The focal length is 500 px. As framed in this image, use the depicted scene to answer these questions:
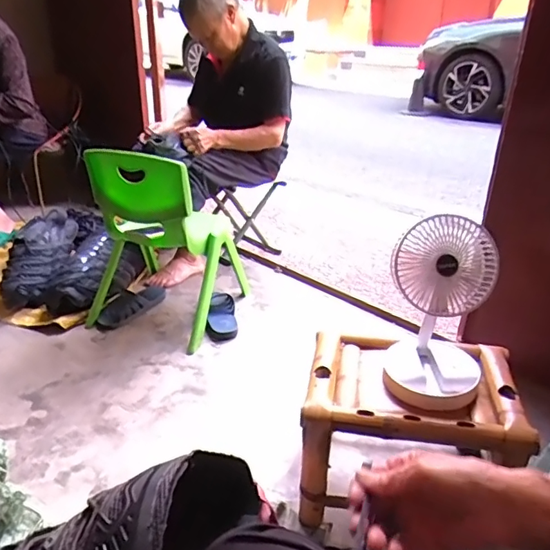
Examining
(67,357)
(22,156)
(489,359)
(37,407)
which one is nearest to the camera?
(489,359)

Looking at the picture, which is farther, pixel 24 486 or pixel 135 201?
pixel 135 201

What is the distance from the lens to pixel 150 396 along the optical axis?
124.6 cm

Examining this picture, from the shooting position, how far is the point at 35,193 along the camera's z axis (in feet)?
7.675

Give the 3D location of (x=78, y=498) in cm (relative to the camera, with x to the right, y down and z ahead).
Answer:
(-37.6, 42.8, 96.2)

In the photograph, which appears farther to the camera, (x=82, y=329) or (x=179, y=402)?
(x=82, y=329)

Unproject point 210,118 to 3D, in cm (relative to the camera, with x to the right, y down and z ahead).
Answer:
(-25.2, -61.1, 196.0)

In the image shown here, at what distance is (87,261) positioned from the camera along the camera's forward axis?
1631 mm

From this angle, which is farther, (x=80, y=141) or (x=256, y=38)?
(x=80, y=141)

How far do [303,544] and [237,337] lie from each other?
1.066 meters

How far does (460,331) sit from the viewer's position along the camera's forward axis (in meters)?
1.396

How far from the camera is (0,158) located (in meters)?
2.007

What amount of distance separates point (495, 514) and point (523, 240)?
3.535 ft

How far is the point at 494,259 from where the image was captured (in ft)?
2.621

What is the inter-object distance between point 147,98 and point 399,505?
1.952 meters

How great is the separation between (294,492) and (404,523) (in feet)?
2.108

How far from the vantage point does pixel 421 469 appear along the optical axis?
384 millimetres

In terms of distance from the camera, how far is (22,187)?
7.556ft

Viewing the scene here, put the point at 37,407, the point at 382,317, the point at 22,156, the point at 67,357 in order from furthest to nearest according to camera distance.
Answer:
the point at 22,156 > the point at 382,317 > the point at 67,357 > the point at 37,407

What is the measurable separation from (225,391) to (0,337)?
69.4 cm

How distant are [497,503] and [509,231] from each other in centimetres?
103.2

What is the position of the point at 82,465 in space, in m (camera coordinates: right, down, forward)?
(-0.401, 0.397, 1.047)

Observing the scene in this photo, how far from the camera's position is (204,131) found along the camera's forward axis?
1.646 meters
